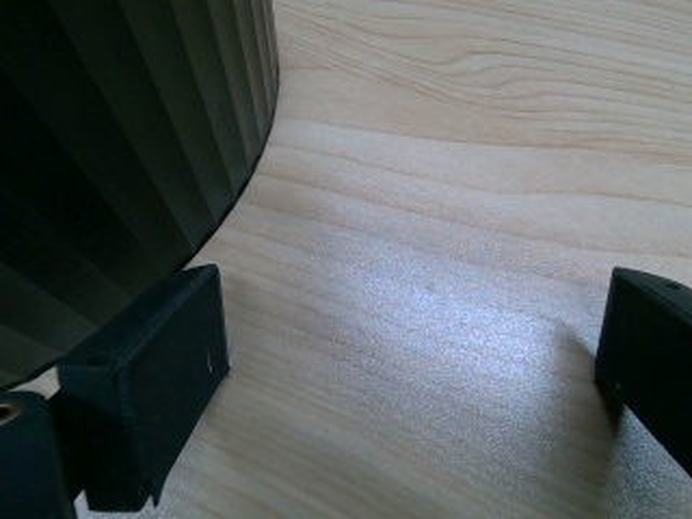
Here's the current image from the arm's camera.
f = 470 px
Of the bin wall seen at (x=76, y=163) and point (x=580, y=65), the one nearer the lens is the bin wall seen at (x=76, y=163).
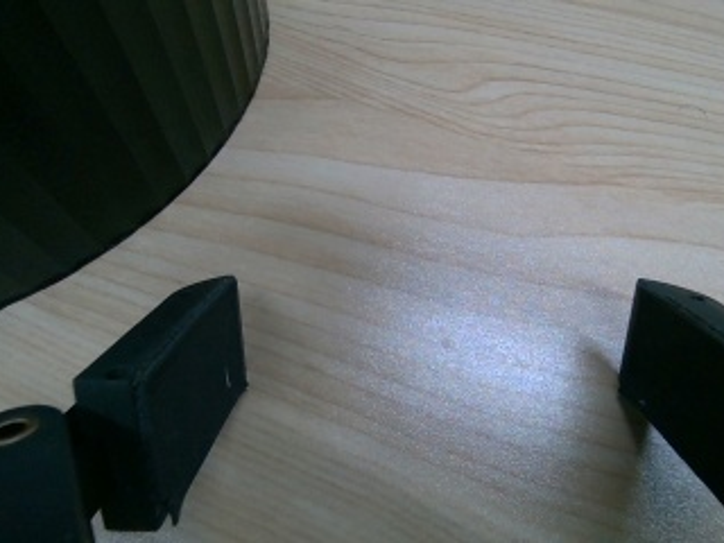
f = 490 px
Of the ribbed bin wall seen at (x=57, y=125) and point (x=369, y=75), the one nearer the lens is the ribbed bin wall seen at (x=57, y=125).
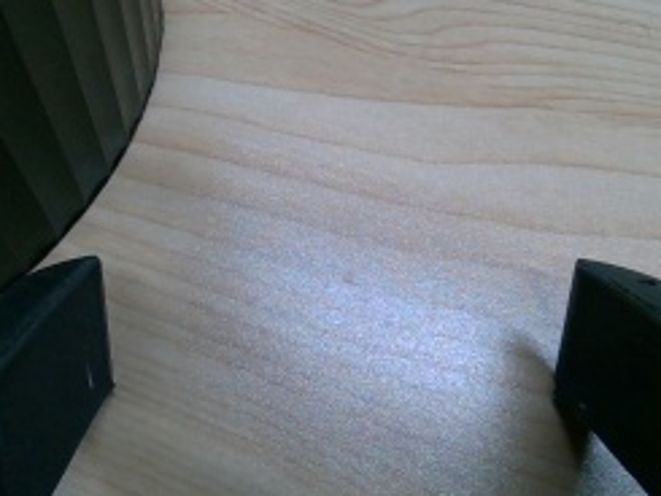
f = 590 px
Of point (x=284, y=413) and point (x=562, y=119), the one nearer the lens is point (x=284, y=413).
